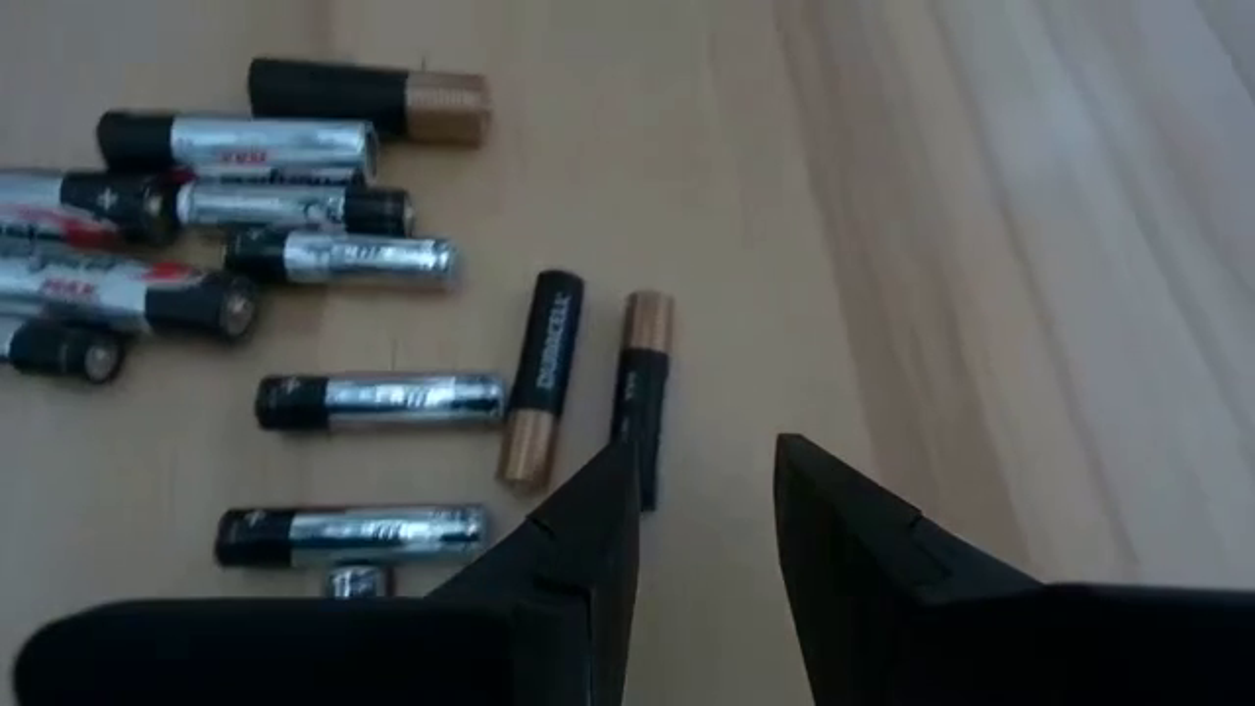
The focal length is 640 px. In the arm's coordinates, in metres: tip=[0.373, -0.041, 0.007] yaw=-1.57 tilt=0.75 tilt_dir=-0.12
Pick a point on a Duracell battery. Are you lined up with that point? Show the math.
Duracell battery: at (428, 106)
Where the gripper would land if it went straight down: (678, 481)
Offset right in the picture ≈ -0.054 m
Offset up in the picture ≈ 0.076 m
Picture right, in the arm's axes = (cos(yaw), sin(yaw)) = (cos(-1.57), sin(-1.57)) = (0.001, -1.000)
Picture up, in the arm's axes = (-sin(yaw), cos(yaw)) = (1.000, 0.001)
Move = offset right * picture right + offset up * picture up = -0.054 * (0.001, -1.000) + 0.076 * (1.000, 0.001) = (0.076, 0.054) m
Target = tip + move = (0.373, -0.041) + (0.076, 0.054) = (0.449, 0.013) m
Length of the move = sqrt(0.076^2 + 0.054^2) = 0.093 m
Lined up (within 0.02 m)? 0.093 >= 0.02, so no
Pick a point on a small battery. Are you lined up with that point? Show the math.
Small battery: at (281, 255)
Where the gripper would land if it went straight down: (678, 481)
Offset right in the picture ≈ -0.078 m
Offset up in the picture ≈ 0.039 m
Picture right, in the arm's axes = (cos(yaw), sin(yaw)) = (cos(-1.57), sin(-1.57)) = (0.001, -1.000)
Picture up, in the arm's axes = (-sin(yaw), cos(yaw)) = (1.000, 0.001)
Move = offset right * picture right + offset up * picture up = -0.078 * (0.001, -1.000) + 0.039 * (1.000, 0.001) = (0.039, 0.078) m
Target = tip + move = (0.373, -0.041) + (0.039, 0.078) = (0.412, 0.037) m
Length of the move = sqrt(0.039^2 + 0.078^2) = 0.087 m
Lined up (within 0.02 m)? 0.087 >= 0.02, so no
